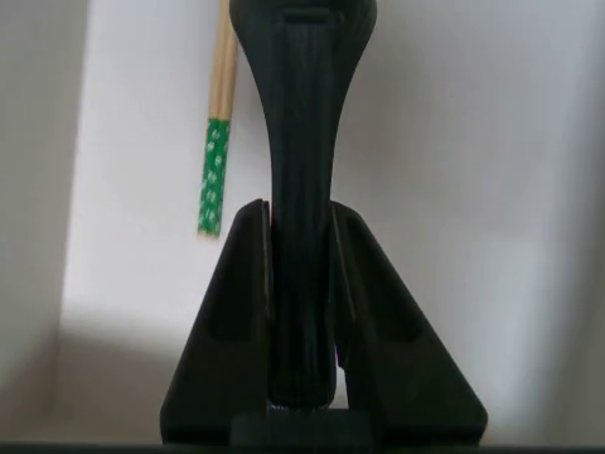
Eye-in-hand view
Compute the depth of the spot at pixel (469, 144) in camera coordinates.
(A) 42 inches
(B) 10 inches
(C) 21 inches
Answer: B
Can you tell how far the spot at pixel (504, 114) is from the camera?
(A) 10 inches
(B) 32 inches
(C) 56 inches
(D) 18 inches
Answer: A
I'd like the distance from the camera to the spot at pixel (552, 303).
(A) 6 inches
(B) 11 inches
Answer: B
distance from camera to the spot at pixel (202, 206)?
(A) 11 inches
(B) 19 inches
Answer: A
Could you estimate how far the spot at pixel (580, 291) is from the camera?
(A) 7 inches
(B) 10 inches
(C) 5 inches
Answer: B
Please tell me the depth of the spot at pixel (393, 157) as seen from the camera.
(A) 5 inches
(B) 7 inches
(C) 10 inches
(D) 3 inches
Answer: C
